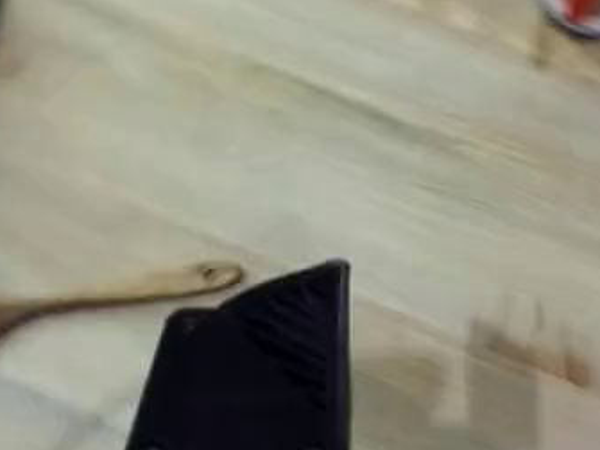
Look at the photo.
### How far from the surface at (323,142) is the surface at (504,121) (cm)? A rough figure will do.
About 14 cm.

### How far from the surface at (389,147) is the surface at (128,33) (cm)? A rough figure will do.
About 22 cm.

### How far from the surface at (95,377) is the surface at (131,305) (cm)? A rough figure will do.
About 5 cm.

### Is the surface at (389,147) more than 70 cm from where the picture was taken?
No.

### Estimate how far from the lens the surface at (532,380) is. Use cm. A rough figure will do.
About 43 cm.

